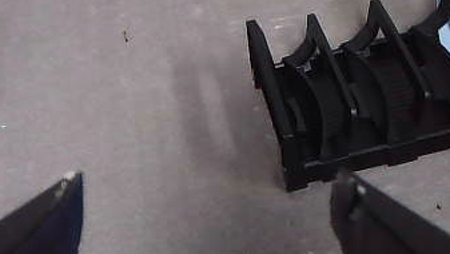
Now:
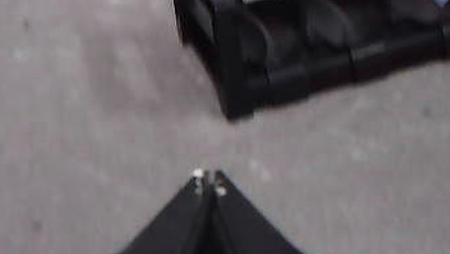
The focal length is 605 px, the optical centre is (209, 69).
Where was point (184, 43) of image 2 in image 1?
[256, 88]
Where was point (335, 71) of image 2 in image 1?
[374, 157]
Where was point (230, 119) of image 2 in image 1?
[288, 191]
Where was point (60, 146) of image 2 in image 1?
[163, 197]
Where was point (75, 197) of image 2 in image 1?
[177, 253]
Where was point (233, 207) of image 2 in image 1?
on the gripper
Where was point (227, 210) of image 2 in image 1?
on the gripper
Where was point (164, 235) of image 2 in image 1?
on the gripper
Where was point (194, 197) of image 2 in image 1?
on the gripper
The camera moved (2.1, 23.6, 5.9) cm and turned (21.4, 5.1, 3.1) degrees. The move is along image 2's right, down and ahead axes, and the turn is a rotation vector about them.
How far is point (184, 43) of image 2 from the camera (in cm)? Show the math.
Match in image 1: (256, 88)
Lens distortion: small
Corrected for the turn = (256, 88) rotated by (-21.4, -5.1, -3.1) degrees = (211, 326)
Parallax in y = 326 - 43 = 283 px
Pixels from centre = 326 - 69 = 257 px
Depth = (focal length * move down - pixels from centre * move ahead) / parallax = (605 * 23.6 - 257 * 5.9) / 283 = (14278 - 1516.3) / 283 = 12761.7 / 283 = 45.1 cm
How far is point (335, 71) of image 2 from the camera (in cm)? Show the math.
Match in image 1: (374, 157)
Lens distortion: small
Corrected for the turn = (374, 157) rotated by (-21.4, -5.1, -3.1) degrees = (346, 399)
Parallax in y = 399 - 71 = 328 px
Pixels from centre = 399 - 69 = 330 px
Depth = (focal length * move down - pixels from centre * move ahead) / parallax = (605 * 23.6 - 330 * 5.9) / 328 = (14278 - 1947) / 328 = 12331 / 328 = 37.6 cm
